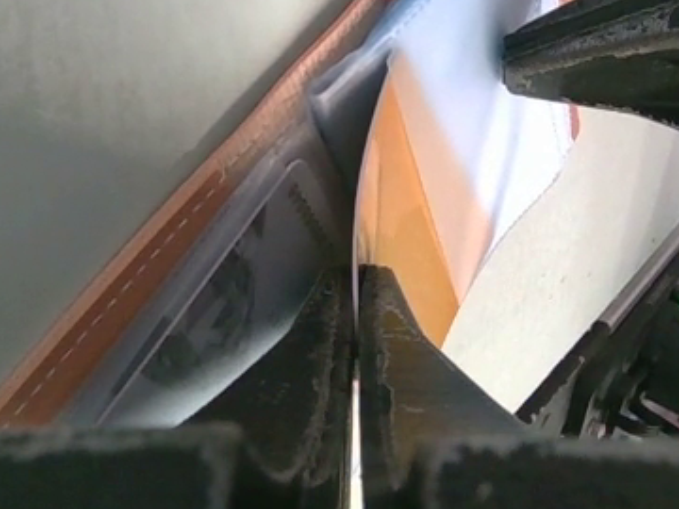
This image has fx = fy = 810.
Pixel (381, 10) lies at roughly 5.5 in from the camera.
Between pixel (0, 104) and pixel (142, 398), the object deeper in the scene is pixel (142, 398).
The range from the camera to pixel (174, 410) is 5.2 in.
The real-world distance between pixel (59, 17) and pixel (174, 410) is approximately 2.5 in.
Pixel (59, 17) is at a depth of 3.7 in.
